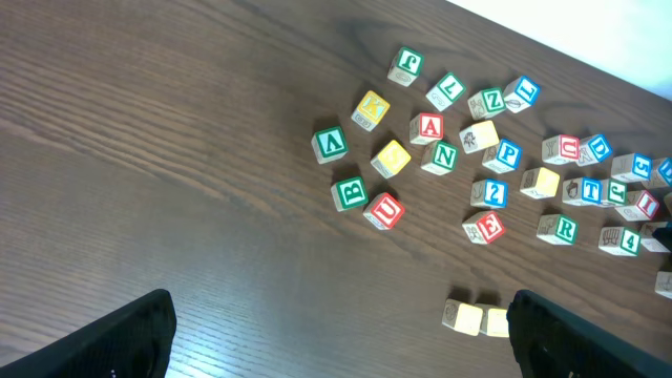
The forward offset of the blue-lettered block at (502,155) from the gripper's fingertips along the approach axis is 322 millimeters.
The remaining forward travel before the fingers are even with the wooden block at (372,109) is 320 millimeters.
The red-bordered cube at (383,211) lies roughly 285 millimeters from the fingertips.
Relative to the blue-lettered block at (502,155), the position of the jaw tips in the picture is lower.
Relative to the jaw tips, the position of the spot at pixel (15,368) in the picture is lower.
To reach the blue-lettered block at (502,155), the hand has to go right.
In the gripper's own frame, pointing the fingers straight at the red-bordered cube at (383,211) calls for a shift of 50 millimeters to the right and 115 millimeters down.
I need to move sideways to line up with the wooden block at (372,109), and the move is 38 millimeters to the right.
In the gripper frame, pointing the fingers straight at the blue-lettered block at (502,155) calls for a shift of 201 millimeters to the right and 74 millimeters down.
